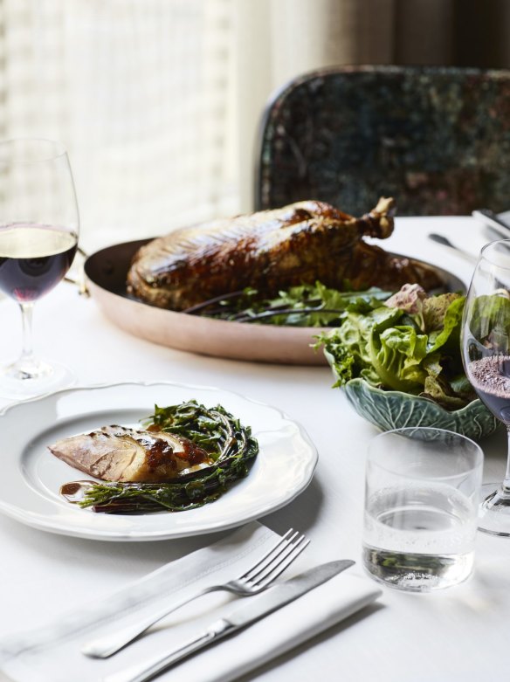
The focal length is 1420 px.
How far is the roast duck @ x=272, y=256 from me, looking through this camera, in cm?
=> 142.9 centimeters
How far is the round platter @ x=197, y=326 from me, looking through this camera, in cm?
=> 129.8 centimeters
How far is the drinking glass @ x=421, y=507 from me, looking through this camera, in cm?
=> 95.2 centimeters
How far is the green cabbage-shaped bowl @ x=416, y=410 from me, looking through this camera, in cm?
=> 109.5 centimeters
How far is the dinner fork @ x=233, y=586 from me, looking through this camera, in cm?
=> 94.5 centimeters
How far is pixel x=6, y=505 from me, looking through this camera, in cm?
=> 100.5 centimeters
